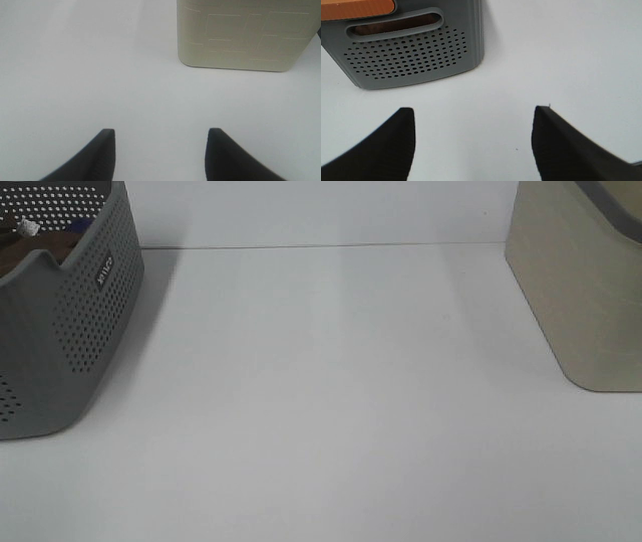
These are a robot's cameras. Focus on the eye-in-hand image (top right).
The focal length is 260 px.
### Lining up with the orange handle located at [348, 7] — what's the left/right and up/down move for the gripper?
Left: 135 mm, up: 17 mm.

### Which side would I find the grey perforated basket located at [417, 55] on relative to my fingers, left or right?
Left.

### What's the approach-axis offset to the grey perforated basket located at [417, 55] from the fingertips?
263 mm.

